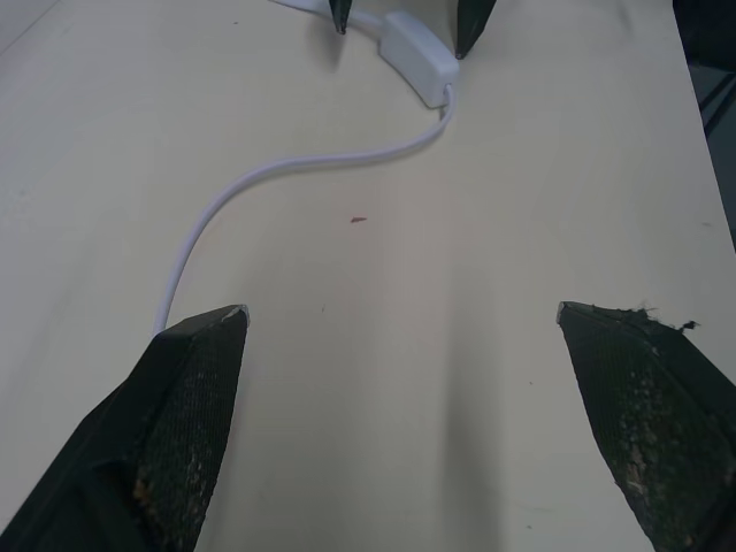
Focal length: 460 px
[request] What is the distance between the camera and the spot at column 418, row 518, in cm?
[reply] 13.9 centimeters
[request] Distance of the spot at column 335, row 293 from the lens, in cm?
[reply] 18.0 centimeters
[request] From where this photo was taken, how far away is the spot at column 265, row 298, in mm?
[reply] 178 millimeters
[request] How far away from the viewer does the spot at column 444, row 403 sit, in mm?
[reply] 158 millimeters
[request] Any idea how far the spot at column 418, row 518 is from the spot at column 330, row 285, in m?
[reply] 0.088 meters
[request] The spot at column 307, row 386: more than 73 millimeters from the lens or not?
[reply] yes
